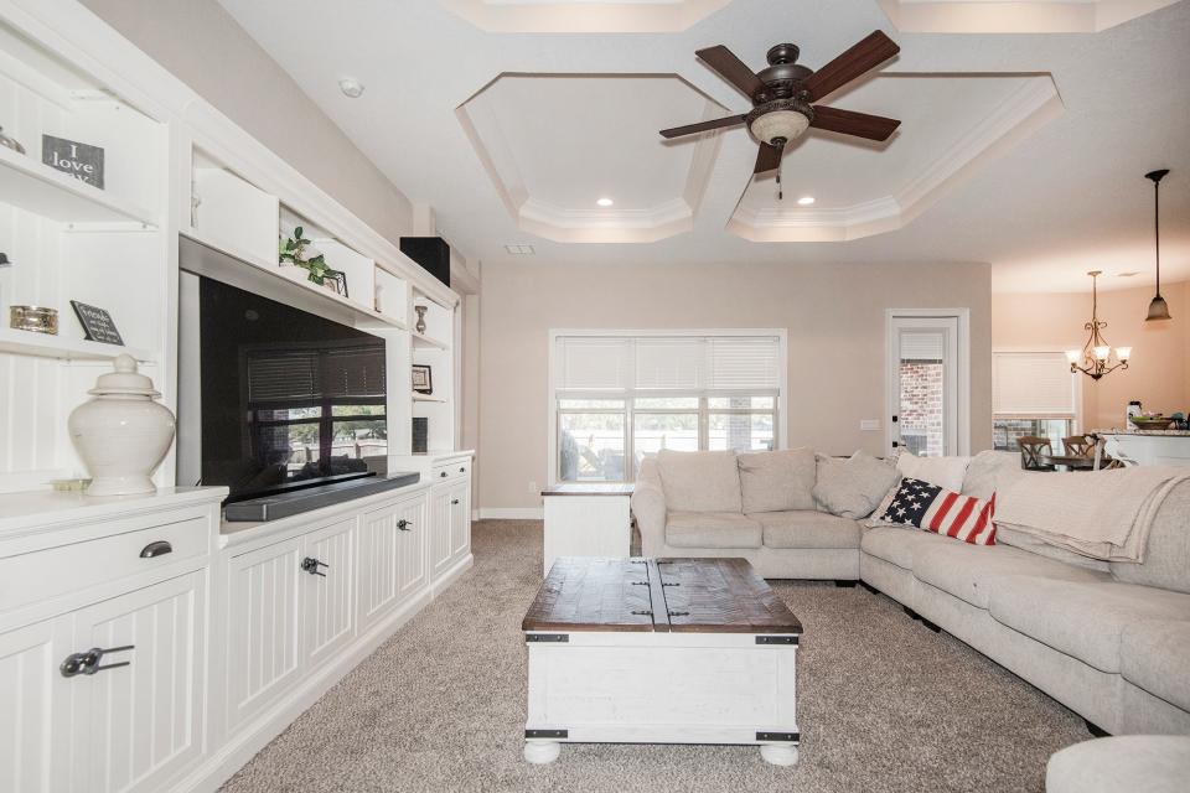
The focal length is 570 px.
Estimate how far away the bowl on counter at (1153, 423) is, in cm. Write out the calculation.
Edges: (1130, 423), (1172, 423)
True span ≈ 38.8 cm
Apparent span = 1172 - 1130 = 42 px
Depth = focal length · true span / apparent span = 570 · 38.8 / 42 = 526.6 cm
